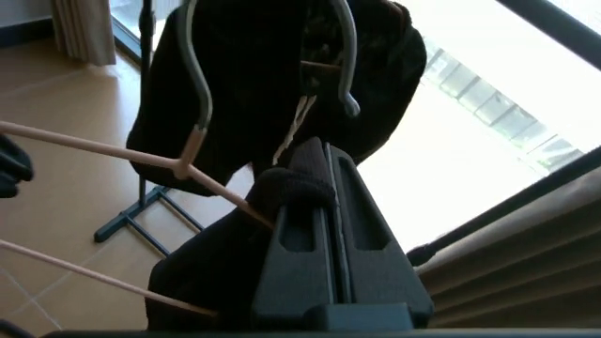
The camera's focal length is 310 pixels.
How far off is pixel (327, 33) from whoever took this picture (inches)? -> Close to 22.7 inches.
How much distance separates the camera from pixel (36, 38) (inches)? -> 50.9 inches, roughly.
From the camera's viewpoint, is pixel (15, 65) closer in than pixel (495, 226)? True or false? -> false
